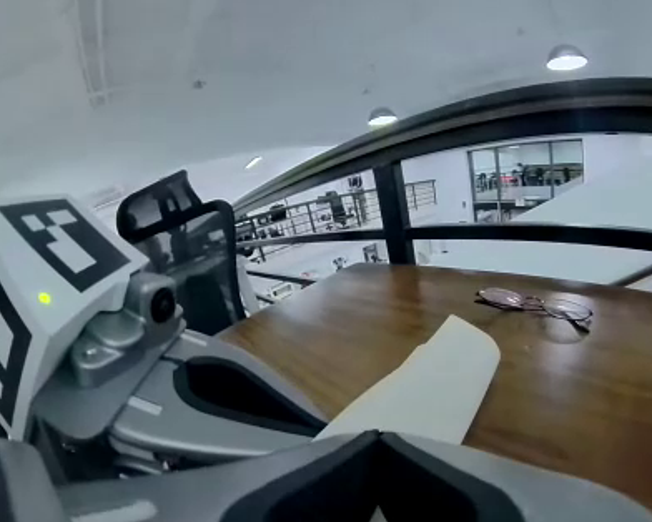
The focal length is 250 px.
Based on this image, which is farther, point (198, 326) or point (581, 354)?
point (198, 326)

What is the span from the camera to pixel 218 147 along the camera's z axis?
435.1 centimetres

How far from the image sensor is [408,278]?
1.352ft

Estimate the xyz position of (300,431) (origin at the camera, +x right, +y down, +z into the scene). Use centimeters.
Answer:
(-1.5, 7.9, 10.2)

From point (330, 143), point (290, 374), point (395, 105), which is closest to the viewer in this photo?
point (290, 374)

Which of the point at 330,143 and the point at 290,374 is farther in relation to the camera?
the point at 330,143

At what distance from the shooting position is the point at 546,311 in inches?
7.74

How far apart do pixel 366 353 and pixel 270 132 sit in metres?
5.044

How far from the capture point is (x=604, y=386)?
0.310 feet

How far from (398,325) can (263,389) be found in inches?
7.63

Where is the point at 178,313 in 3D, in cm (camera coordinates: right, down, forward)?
(-8.5, 2.7, 13.6)

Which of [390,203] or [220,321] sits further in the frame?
[220,321]

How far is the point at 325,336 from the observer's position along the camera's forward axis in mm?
299

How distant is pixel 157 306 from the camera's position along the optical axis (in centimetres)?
11.4

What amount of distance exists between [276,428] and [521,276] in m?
0.375

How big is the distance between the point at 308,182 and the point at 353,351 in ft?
2.107

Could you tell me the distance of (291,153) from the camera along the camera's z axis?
527.5 cm

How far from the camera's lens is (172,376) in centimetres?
10.4

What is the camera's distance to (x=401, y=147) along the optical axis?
1.631ft

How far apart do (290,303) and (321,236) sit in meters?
0.453

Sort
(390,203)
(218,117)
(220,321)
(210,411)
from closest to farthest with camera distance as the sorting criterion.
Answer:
(210,411) → (390,203) → (220,321) → (218,117)

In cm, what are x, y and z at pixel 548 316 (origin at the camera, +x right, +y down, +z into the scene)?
(23.0, 5.0, 19.2)

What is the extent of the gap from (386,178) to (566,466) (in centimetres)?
57.2
